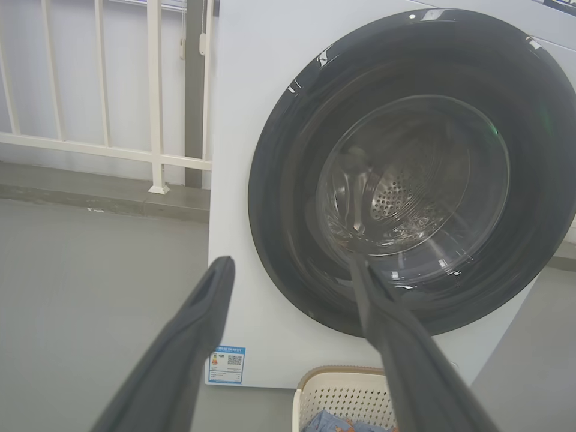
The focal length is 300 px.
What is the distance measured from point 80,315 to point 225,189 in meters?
0.598

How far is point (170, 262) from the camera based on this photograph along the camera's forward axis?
0.964m

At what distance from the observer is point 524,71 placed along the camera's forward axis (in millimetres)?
324

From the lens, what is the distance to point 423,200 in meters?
0.473

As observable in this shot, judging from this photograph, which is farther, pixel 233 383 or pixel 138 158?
pixel 138 158

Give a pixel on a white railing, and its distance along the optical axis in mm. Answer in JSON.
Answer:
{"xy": [151, 90], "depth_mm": 1027}

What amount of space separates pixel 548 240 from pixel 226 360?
56.7cm

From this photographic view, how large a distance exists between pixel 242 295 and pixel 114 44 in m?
1.028

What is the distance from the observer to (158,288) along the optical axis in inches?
33.58

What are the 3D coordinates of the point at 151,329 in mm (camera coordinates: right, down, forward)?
(-318, 266, 703)

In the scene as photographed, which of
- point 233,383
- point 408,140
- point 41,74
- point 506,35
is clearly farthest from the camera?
point 41,74

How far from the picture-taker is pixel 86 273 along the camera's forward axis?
0.874m

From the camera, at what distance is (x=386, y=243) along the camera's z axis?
50.2 cm

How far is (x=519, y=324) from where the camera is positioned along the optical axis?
915 millimetres

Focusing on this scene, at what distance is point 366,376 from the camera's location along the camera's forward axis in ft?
1.743

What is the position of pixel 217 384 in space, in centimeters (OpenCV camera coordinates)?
(-14.2, 34.1, 60.3)

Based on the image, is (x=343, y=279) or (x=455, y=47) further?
(x=343, y=279)

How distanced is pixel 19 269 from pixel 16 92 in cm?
67.1
